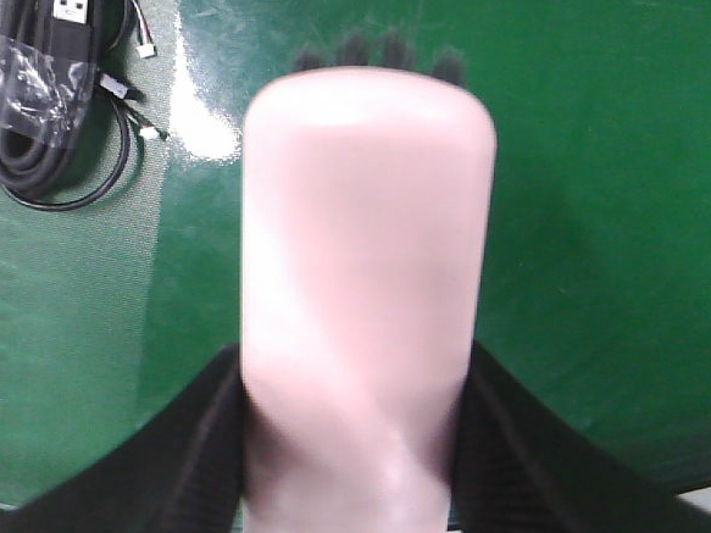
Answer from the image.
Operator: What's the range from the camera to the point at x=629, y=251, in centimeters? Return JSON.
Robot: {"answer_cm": 27.1}
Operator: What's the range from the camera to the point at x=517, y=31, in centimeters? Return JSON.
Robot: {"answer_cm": 25.1}
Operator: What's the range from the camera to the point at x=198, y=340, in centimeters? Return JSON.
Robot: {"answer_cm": 28.0}
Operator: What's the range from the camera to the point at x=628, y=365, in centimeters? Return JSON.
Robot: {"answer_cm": 28.3}
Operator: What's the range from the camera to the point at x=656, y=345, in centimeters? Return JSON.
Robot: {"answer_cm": 28.1}
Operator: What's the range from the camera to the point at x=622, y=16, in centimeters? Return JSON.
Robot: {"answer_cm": 24.9}
